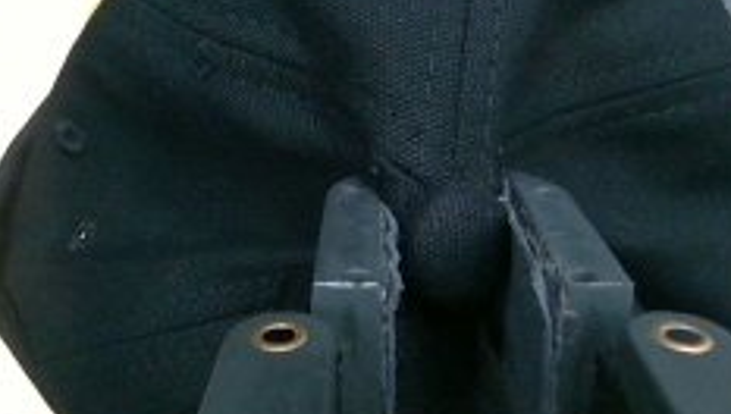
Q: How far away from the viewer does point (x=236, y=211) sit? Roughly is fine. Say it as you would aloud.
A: One hundred eighteen millimetres.
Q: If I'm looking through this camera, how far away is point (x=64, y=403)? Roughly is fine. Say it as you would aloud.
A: One hundred thirty millimetres.
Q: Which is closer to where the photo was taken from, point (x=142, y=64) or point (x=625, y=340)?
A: Point (x=625, y=340).
